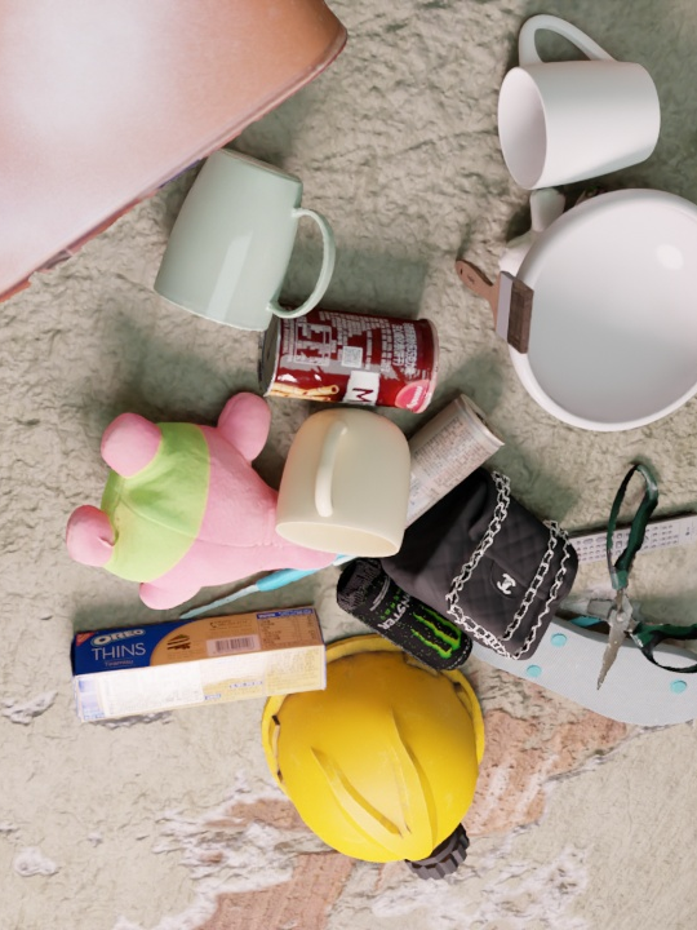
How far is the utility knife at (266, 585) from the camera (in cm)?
99.7
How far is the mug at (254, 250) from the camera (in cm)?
79.3
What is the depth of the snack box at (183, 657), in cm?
99.8
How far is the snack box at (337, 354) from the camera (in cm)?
87.1
